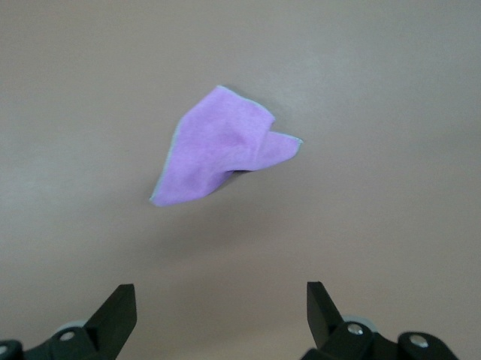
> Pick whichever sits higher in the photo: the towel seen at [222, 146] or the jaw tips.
the towel seen at [222, 146]
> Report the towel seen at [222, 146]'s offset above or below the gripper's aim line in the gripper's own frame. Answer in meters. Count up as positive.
0.079
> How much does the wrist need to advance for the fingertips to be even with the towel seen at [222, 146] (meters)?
0.332
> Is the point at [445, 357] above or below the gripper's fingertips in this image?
below
